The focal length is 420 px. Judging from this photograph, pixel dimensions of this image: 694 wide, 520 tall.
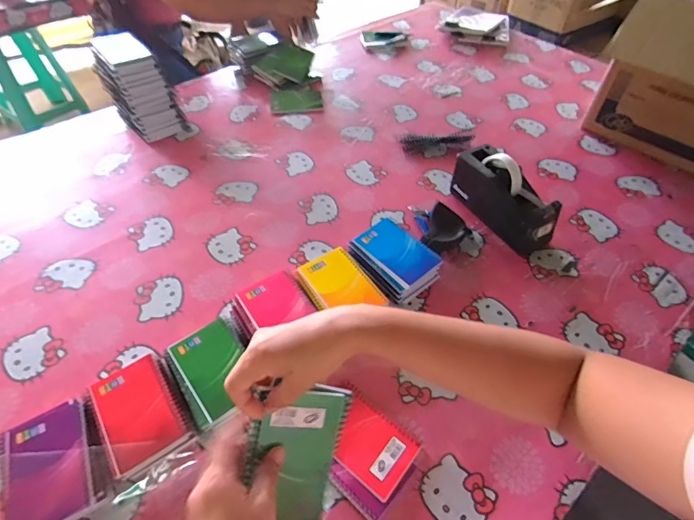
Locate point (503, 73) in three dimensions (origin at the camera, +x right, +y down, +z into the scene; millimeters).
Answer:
(438, -523, 1160)

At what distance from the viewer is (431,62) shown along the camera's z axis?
47.76 inches

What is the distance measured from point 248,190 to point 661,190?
2.724 ft

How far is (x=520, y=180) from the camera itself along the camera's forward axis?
0.701 meters

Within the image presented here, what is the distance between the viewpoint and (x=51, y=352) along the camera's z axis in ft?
1.986

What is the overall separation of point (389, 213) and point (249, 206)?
0.881 ft

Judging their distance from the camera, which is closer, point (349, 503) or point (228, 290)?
point (349, 503)

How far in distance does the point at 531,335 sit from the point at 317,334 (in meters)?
0.186

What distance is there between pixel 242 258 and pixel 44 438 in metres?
0.355

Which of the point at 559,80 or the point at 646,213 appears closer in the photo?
the point at 646,213

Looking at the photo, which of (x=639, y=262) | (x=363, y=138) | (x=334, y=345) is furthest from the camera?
(x=363, y=138)

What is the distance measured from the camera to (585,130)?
3.200ft

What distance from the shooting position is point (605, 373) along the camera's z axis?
1.083 ft

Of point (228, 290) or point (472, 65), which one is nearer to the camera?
point (228, 290)

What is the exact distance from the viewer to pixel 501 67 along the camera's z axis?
3.876 ft

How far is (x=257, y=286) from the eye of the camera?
631 mm

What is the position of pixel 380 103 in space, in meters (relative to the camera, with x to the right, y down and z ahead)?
(0.084, -0.394, 1.051)

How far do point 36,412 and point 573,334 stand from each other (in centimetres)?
75.4

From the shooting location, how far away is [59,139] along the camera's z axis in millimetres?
995

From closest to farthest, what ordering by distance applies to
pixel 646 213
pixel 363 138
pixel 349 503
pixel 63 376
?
pixel 349 503 < pixel 63 376 < pixel 646 213 < pixel 363 138

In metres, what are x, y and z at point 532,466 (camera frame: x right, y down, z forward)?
(0.229, 0.254, 0.508)

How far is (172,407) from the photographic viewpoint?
1.730 feet

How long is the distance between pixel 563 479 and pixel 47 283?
2.632ft
